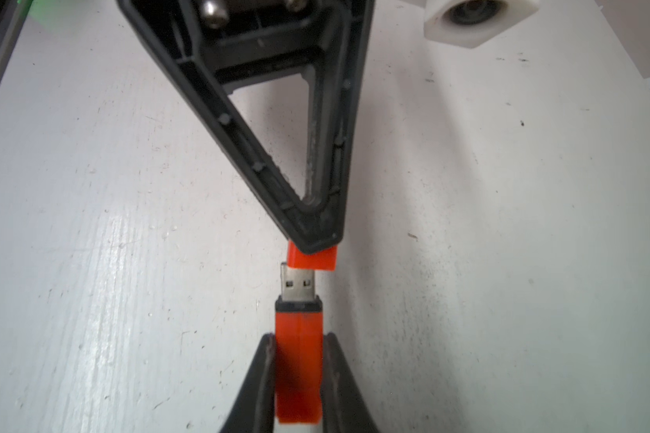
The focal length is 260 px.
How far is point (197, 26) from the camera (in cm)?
6.1
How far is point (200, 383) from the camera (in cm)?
14.3
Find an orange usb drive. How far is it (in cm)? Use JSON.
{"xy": [299, 367], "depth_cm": 9.0}
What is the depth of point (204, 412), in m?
0.139
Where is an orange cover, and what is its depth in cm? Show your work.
Location: (313, 260)
Opposite edges: (287, 254), (336, 260)
Apparent size = √((336 − 287)² + (260 − 254)²) = 49 px
Physical size ≈ 1.7 cm
Distance = focal length × physical size / apparent size = 260 × 1.7 / 49 = 9.0 cm
